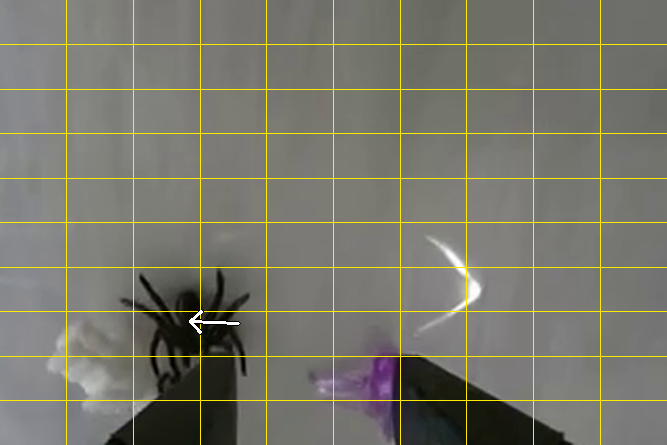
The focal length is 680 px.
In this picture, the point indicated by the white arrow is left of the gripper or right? left
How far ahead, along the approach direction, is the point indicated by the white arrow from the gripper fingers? 4.8 cm
